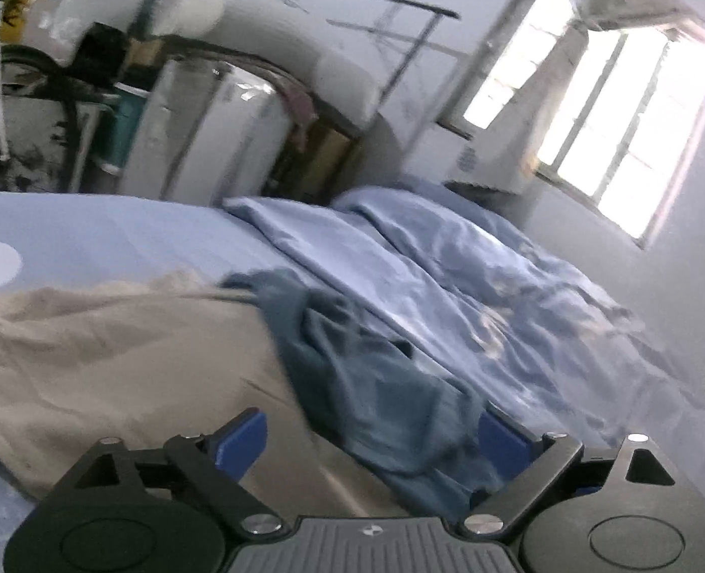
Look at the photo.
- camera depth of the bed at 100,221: 41.3 cm
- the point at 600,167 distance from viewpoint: 117.2 cm
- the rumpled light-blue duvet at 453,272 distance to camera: 86.6 cm
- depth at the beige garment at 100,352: 18.4 cm
